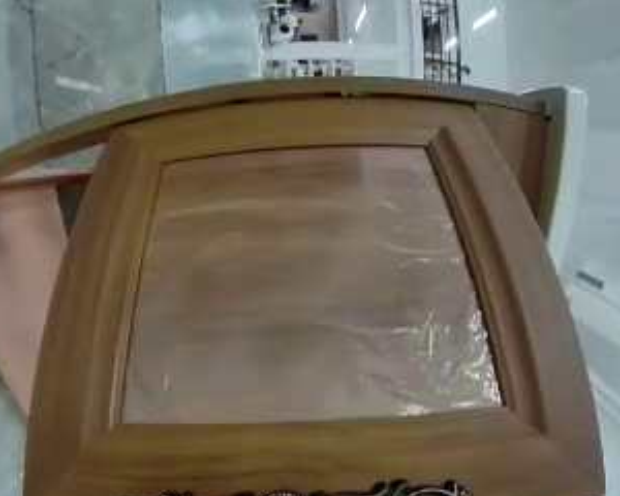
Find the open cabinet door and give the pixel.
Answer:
(317, 304)

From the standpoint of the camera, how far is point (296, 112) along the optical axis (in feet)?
0.733

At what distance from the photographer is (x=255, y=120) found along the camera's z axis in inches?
8.63

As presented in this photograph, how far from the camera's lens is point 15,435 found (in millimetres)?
345

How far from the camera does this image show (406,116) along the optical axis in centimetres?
22.3

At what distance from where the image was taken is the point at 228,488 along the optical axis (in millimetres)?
94

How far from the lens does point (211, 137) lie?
0.699 feet
